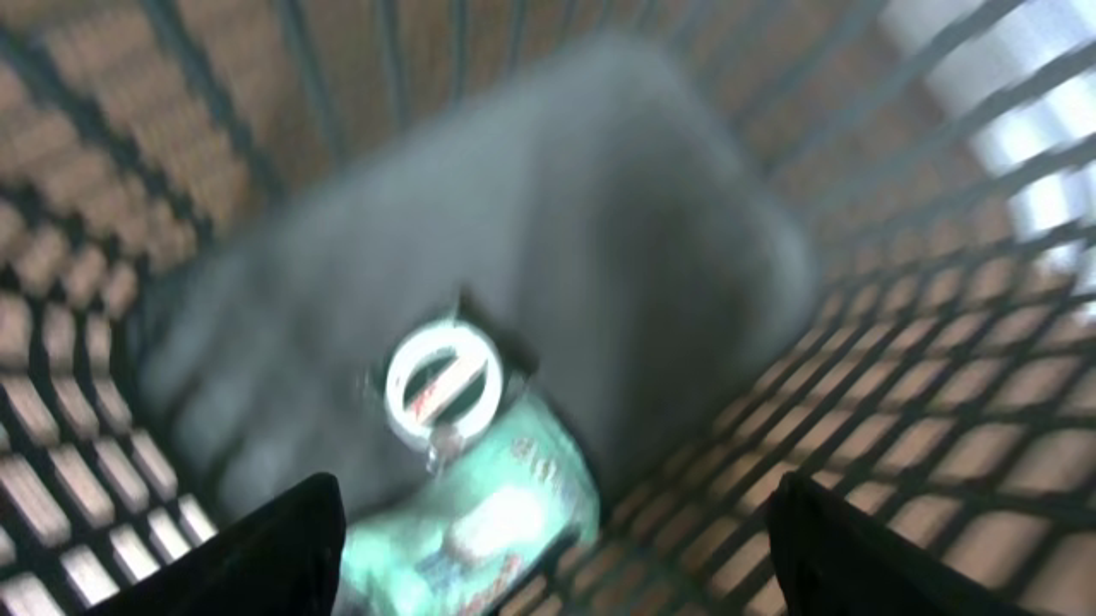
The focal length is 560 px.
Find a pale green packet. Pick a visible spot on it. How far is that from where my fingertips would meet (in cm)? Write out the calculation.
Where the fingertips would meet: at (548, 505), depth ≈ 9.5 cm
Pale green packet: at (439, 555), depth ≈ 25.4 cm
Forward = object depth - fingertip depth = 25.4 - 9.5 = 15.9 cm
Right of the fingertips ≈ -5.2 cm
Down from the fingertips ≈ 7.9 cm
Total distance = sqrt(forward^2 + right^2 + down^2) = sqrt(15.9^2 + (-5.2)^2 + 7.9^2) = 18.5 cm
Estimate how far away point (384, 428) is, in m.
0.287
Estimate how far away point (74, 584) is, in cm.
16.8
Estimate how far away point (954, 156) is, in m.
0.268
